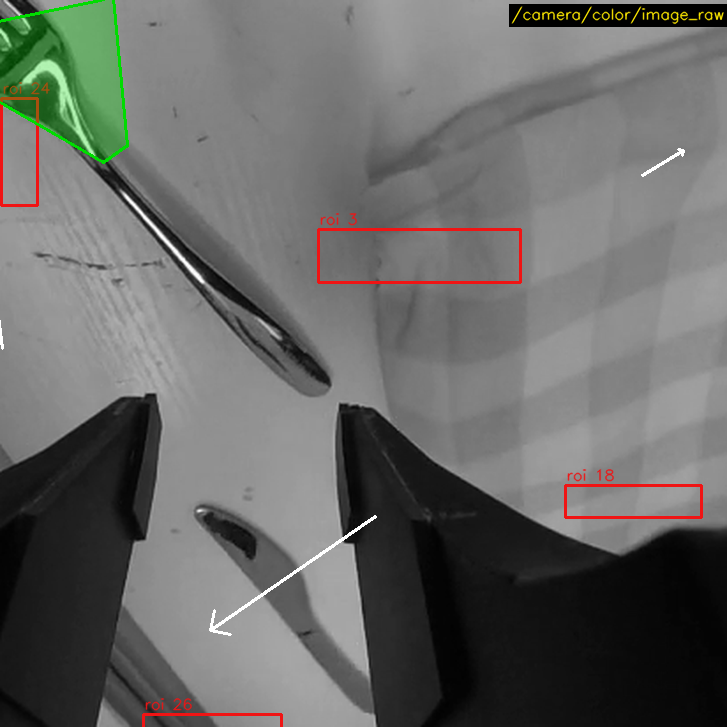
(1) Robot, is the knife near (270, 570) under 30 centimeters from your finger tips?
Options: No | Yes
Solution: Yes
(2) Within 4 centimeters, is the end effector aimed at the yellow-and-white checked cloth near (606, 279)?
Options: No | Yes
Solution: No
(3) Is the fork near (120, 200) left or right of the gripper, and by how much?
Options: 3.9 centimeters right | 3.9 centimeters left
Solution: 3.9 centimeters left
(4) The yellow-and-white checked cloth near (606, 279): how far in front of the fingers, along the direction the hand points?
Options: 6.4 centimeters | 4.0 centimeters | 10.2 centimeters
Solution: 6.4 centimeters
